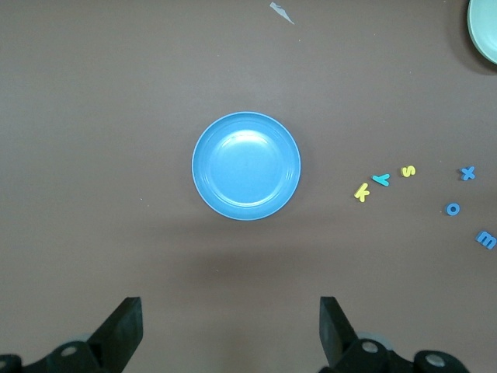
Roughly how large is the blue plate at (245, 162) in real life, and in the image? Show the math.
True size ≈ 19.7 cm
Edges: (246, 112), (246, 220)
Size in pixels = 220 − 112 = 108 px
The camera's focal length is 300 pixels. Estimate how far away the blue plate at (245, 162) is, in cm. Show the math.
Distance from the camera = focal length × true size / size in pixels = 300 × 19.7 / 108 = 54.7 cm
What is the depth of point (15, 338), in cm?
60.9
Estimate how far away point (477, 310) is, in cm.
61.8
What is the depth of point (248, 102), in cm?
55.7
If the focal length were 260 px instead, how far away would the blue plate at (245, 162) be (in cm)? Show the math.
Distance from the camera = focal length × true size / size in pixels = 260 × 19.7 / 108 = 47.4 cm
